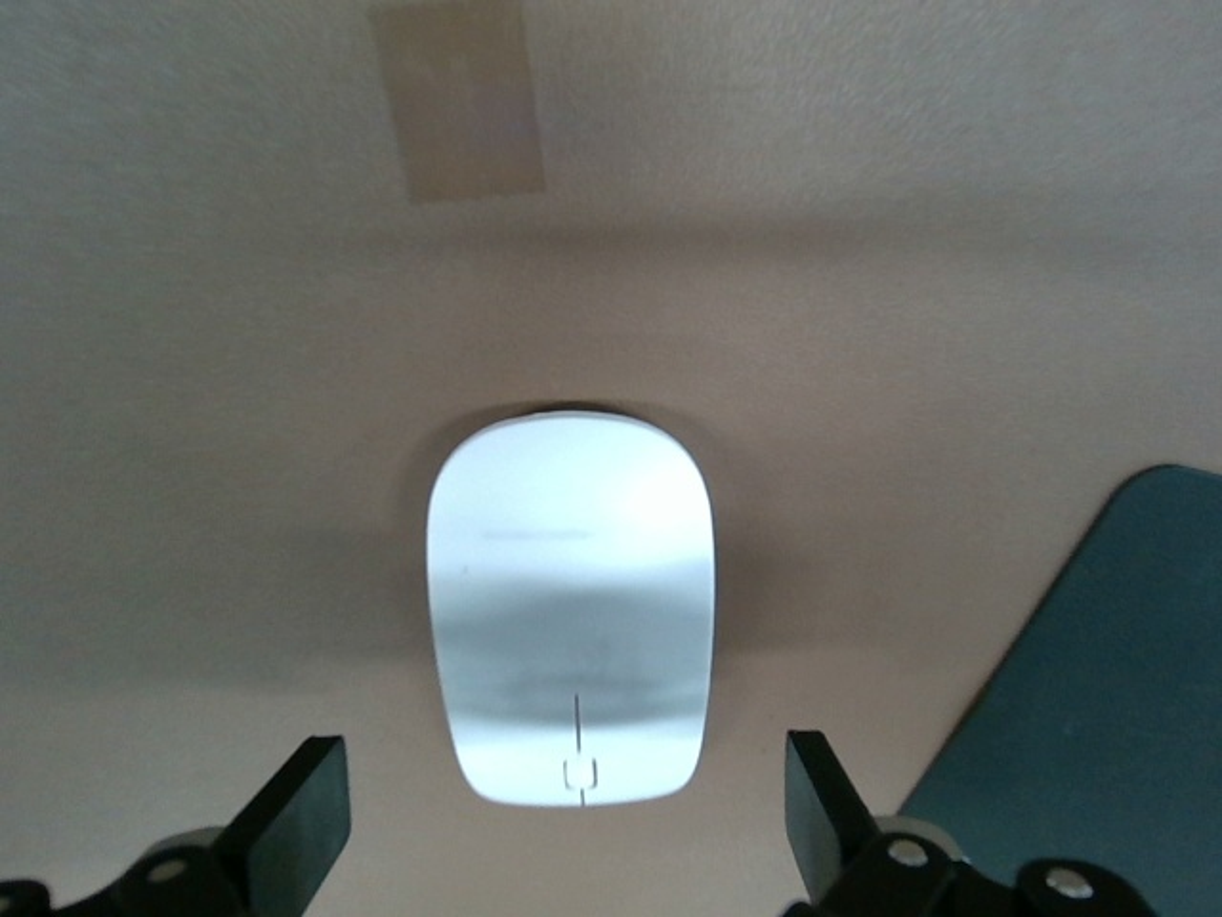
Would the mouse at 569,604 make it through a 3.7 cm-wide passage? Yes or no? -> no
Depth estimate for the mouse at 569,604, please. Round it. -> I'd estimate 0.16 m.
